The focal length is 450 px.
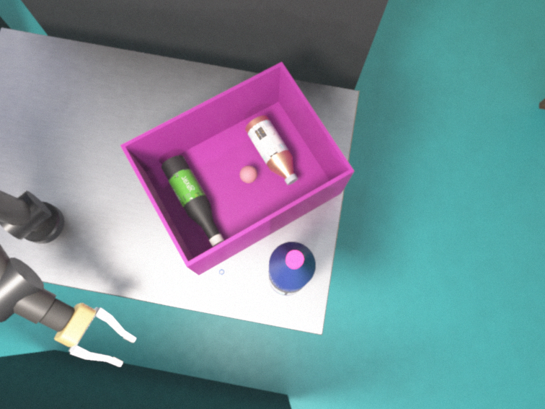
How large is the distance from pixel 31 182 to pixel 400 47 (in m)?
1.873

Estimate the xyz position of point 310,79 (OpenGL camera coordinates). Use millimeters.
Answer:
(119, 392, -1407)

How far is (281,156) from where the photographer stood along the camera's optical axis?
106.3 cm

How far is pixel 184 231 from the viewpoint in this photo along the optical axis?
3.539 ft

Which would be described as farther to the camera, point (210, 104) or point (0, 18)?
point (0, 18)

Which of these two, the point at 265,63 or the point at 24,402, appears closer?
the point at 24,402

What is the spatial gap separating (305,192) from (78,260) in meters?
0.563

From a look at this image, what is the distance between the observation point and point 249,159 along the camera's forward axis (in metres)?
1.128

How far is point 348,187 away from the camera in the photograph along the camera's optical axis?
2.096m

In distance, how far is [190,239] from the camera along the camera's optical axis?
1074 millimetres

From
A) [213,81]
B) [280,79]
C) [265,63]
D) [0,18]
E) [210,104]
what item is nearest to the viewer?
[210,104]

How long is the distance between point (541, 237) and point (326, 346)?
1115 millimetres

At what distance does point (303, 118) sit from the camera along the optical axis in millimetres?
1054

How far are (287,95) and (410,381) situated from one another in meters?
1.403

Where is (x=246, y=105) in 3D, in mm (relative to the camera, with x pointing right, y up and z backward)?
(-64, 240, -1089)

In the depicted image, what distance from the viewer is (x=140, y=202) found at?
1.098m

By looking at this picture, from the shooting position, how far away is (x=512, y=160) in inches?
84.32
